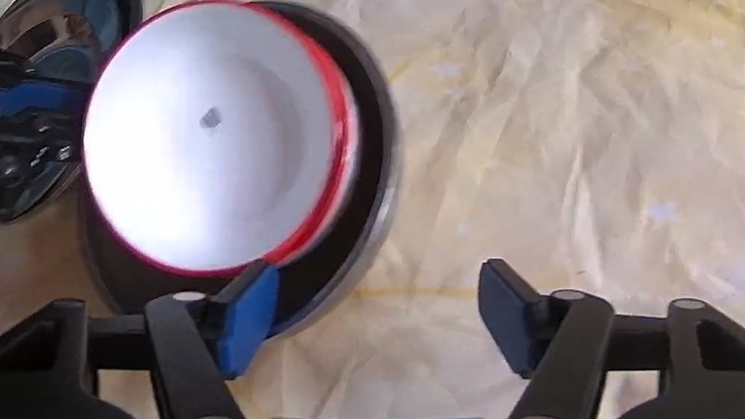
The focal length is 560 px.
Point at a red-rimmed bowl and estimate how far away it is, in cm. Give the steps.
Position in the image: (219, 156)
Edges: (221, 0), (221, 274)
Size in pixels = 274 − 0 = 274 px
Physical size ≈ 8.0 cm
Depth = focal length × physical size ÷ size in pixels = 560 × 8.0 ÷ 274 = 16.4 cm
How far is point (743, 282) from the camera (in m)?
0.156
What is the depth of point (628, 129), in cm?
19.0
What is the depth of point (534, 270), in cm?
18.2
